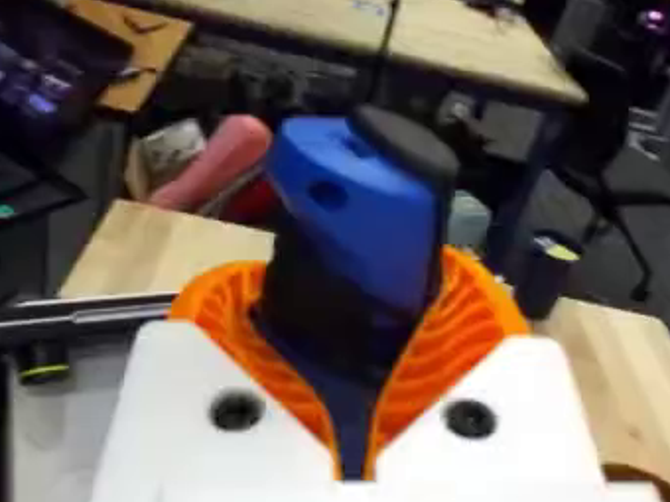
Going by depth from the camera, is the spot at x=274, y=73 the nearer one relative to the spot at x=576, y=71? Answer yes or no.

No

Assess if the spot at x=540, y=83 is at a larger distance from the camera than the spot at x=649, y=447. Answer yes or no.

Yes

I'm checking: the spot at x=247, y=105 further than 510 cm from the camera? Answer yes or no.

No

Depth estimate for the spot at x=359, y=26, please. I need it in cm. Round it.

229

